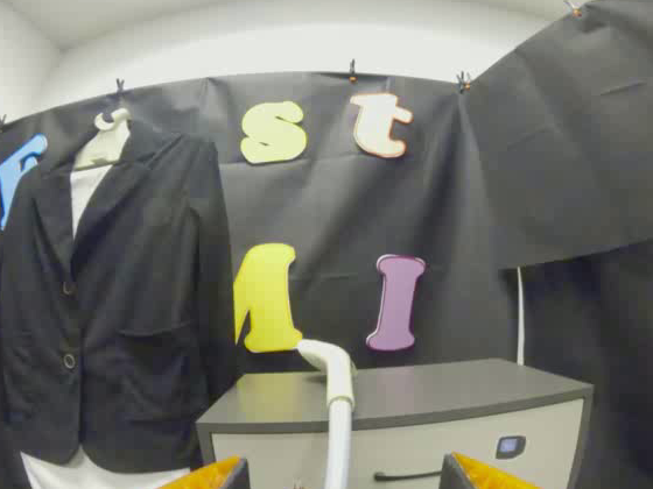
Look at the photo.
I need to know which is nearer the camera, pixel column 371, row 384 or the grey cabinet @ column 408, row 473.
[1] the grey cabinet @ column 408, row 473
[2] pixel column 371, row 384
[1] the grey cabinet @ column 408, row 473

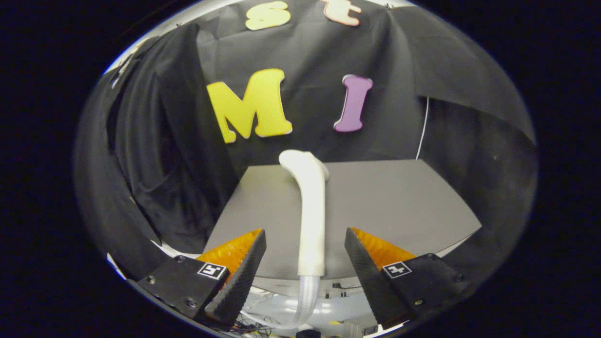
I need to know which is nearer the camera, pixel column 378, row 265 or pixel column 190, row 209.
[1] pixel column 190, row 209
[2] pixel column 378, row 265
[2] pixel column 378, row 265

